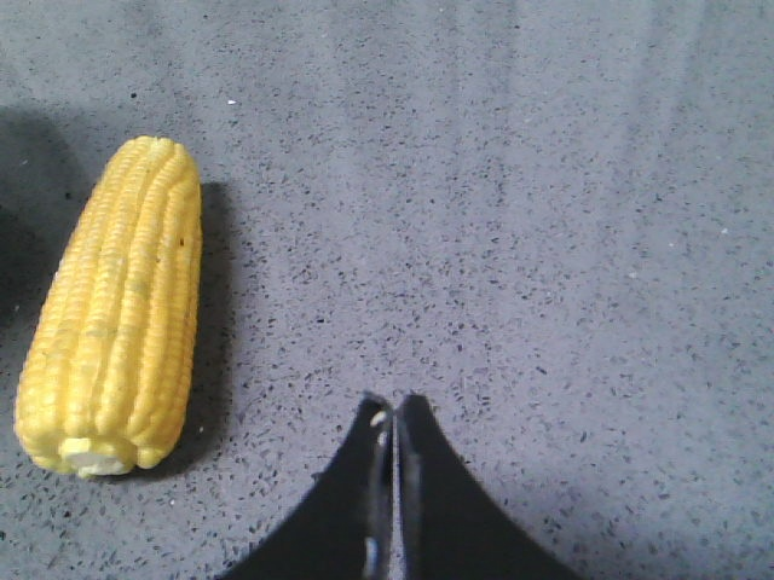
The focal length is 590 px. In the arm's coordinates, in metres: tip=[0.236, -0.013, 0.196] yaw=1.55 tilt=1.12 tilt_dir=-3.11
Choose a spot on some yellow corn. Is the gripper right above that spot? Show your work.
Yellow corn: pixel (105, 375)
Spot straight below the gripper: (426, 575)
Gap right in the image ≈ -0.091 m
Gap up in the image ≈ 0.047 m
Image right, in the arm's axes = (cos(yaw), sin(yaw)) = (cos(1.55), sin(1.55)) = (0.021, 1.000)
Image up, in the arm's axes = (-sin(yaw), cos(yaw)) = (-1.000, 0.021)
Move = gap right · image right + gap up · image up = -0.091 · (0.021, 1.000) + 0.047 · (-1.000, 0.021) = (-0.049, -0.090) m
Goal = tip + move = (0.236, -0.013) + (-0.049, -0.090) = (0.187, -0.103) m
Distance to move = √((-0.049)² + (-0.090)²) = 0.102 m
Lined up (within 0.02 m)? 0.102 ≥ 0.02, so no
